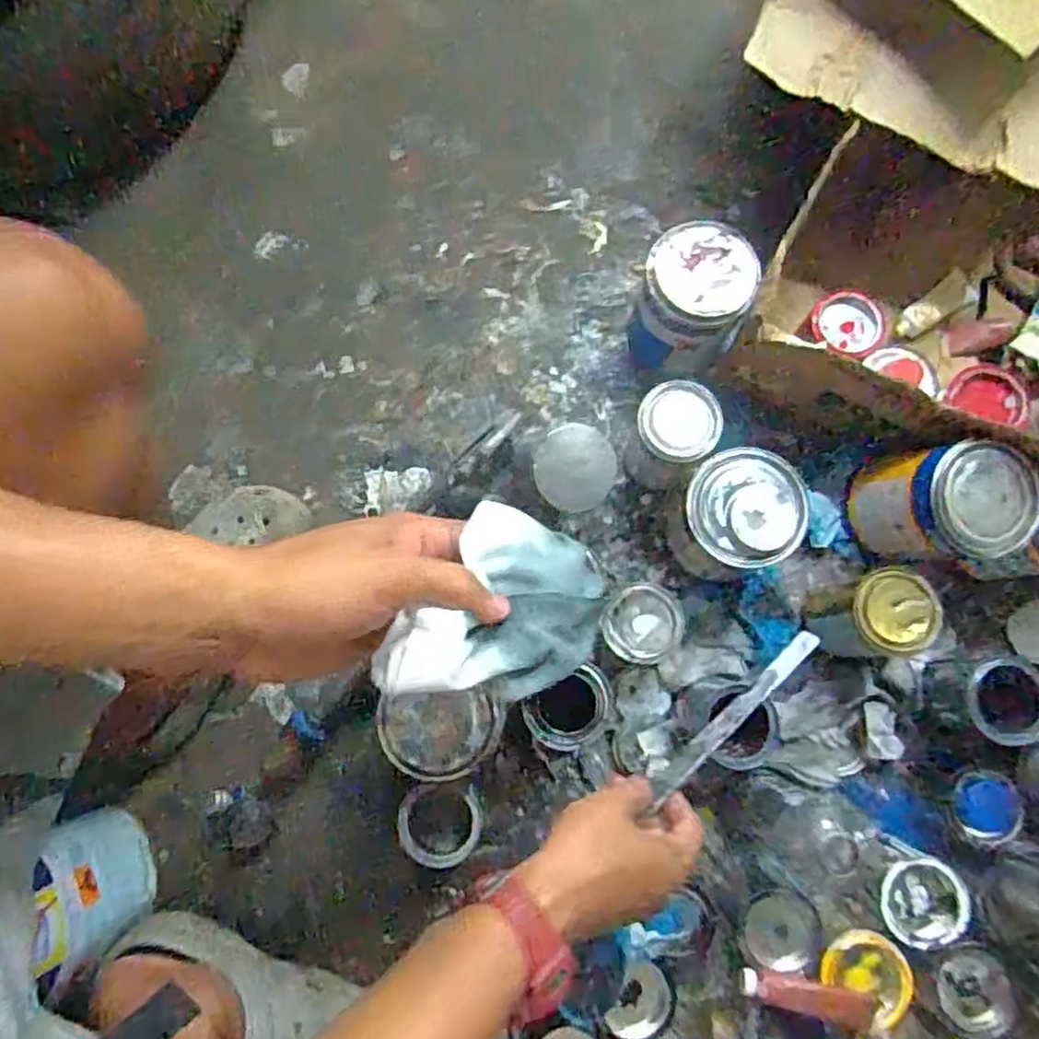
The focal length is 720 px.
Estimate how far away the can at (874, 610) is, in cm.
65.2
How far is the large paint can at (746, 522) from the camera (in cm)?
67.6
